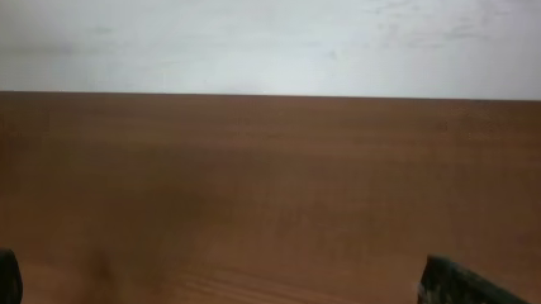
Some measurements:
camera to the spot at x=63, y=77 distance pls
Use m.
0.937 m
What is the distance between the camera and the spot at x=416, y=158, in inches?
27.4 in
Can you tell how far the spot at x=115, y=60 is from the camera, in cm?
85.7 cm
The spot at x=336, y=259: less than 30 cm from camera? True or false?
false
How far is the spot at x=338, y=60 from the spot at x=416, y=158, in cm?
21.6 cm
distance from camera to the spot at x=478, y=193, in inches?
25.3 in
